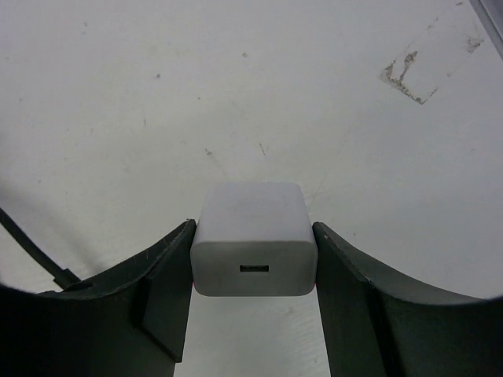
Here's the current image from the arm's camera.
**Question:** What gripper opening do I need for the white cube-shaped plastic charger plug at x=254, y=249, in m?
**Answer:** 0.050 metres, roughly.

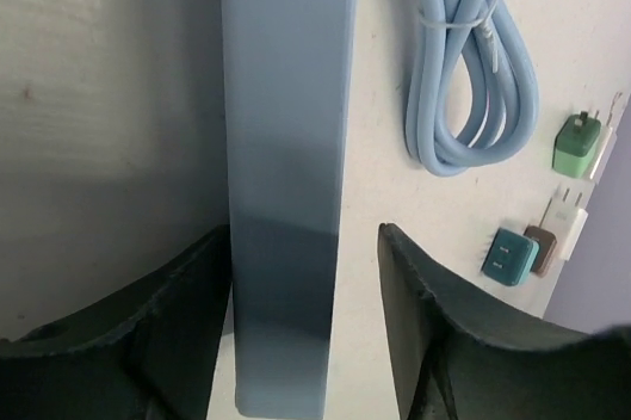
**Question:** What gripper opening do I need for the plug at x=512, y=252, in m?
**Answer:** 0.033 metres, roughly.

